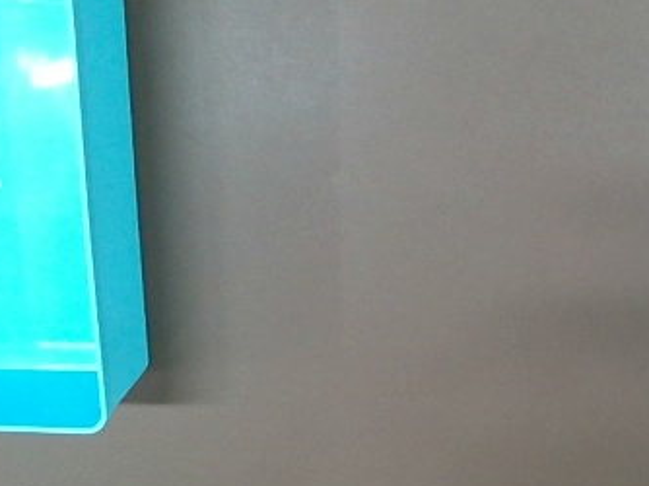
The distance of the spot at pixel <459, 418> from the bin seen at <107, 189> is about 32.5 cm.
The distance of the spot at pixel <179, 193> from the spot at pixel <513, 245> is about 26.7 cm.
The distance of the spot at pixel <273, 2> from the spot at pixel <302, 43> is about 3.6 cm.
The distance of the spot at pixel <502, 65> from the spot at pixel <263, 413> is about 34.2 cm.
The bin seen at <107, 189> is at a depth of 57.1 cm.
